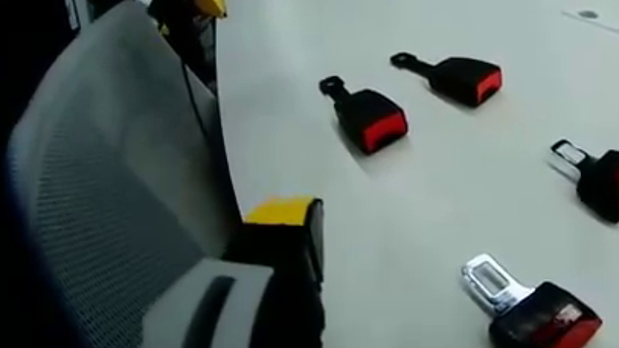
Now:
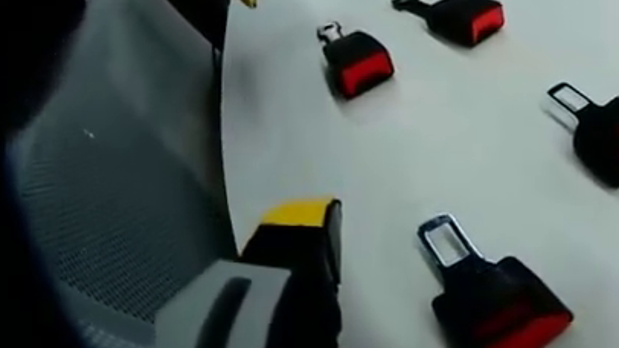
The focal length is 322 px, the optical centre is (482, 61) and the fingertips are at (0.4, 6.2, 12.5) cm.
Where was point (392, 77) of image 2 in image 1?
[406, 135]
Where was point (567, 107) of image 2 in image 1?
[569, 161]
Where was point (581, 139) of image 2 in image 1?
[583, 186]
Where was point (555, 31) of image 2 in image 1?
[546, 91]
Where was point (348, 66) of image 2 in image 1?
[368, 125]
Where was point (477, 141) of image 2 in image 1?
[495, 191]
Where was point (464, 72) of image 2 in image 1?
[471, 130]
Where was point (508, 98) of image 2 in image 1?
[513, 154]
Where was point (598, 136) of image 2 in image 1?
[598, 183]
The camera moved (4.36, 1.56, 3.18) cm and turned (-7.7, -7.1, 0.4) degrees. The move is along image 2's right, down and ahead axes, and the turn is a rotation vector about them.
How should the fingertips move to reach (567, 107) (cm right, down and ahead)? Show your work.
Same point in image 1: (569, 161)
Lens distortion: small
Corrected for the turn = (569, 161) rotated by (7.7, 7.1, -0.4) degrees = (611, 118)
Disparity in x = 611 − 567 = 44 px
Pixels from centre = 611 − 482 = 129 px
Depth = (focal length × move right − pixels from centre × move ahead) ÷ disparity = (322 × 4.36 − 129 × 3.18) ÷ 44 = (1403.92 − 410.22) ÷ 44 = 993.7 ÷ 44 = 22.6 cm
Right of the camera ≈ 6.2 cm
Down from the camera ≈ 3.3 cm
Offset = (right, down, depth) − fingertips = (6.2, 3.3, 22.6) − (0.4, 6.2, 12.5) = (5.8, -2.9, 10.1) cm
Between the fingers? no
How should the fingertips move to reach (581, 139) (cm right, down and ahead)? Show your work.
Same point in image 1: (583, 186)
Lens distortion: too large to triangulate
Estimated depth ≈ 18.6 cm
Right of the camera ≈ 6.1 cm
Down from the camera ≈ 4.7 cm
Offset = (right, down, depth) − fingertips = (6.1, 4.7, 18.6) − (0.4, 6.2, 12.5) = (5.7, -1.5, 6.1) cm
Between the fingers? no
